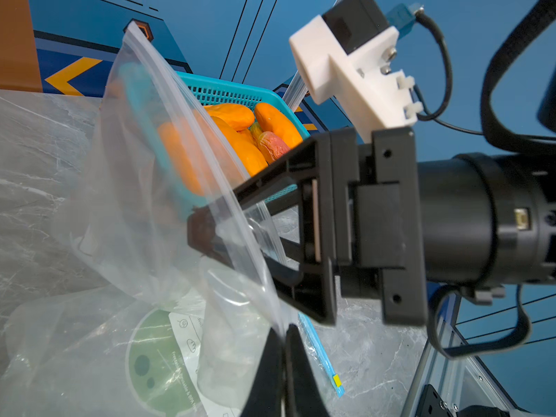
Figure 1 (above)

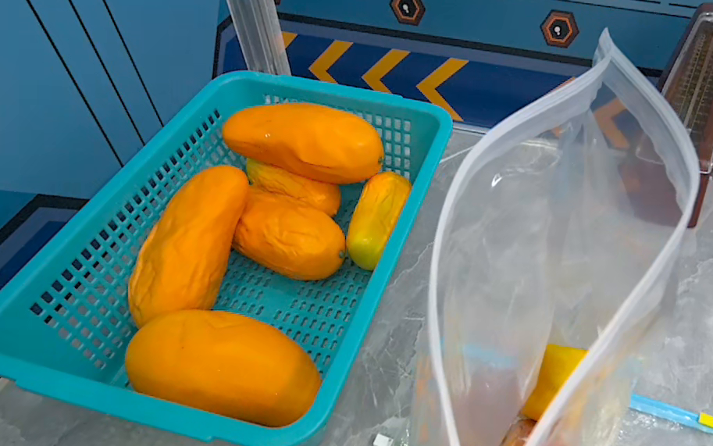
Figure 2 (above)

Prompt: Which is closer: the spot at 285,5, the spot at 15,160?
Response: spot at 15,160

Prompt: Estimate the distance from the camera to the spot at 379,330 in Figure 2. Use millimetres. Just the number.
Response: 496

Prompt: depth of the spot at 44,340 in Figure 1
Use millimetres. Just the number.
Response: 239

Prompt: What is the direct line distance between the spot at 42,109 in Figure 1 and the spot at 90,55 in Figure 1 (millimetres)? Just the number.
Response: 116

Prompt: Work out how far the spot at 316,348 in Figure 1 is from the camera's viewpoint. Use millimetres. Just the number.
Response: 373

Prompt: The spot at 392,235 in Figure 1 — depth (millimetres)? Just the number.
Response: 81

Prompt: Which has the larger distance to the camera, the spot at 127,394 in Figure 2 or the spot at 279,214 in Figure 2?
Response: spot at 279,214 in Figure 2

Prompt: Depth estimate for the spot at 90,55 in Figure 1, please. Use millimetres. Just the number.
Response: 403

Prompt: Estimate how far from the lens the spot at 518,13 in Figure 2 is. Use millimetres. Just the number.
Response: 639

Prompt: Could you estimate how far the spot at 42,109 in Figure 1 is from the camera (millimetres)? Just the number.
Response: 368

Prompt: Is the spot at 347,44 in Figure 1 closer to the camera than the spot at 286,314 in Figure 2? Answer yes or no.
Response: Yes.

